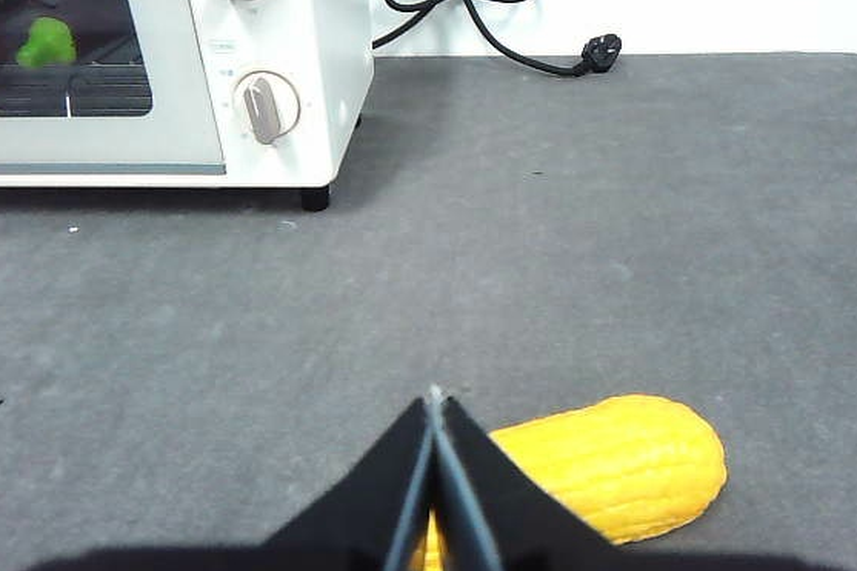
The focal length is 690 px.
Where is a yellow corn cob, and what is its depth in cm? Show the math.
Pixel: (634, 462)
Opposite edges: (596, 405), (635, 539)
Apparent size = sqrt((635 - 596)**2 + (539 - 405)**2) = 140 px
Real size ~ 4.5 cm
Distance = focal length * real size / apparent size = 690 * 4.5 / 140 = 22.2 cm
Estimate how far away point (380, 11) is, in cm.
69.0
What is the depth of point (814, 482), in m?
0.266
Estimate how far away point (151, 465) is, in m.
0.277
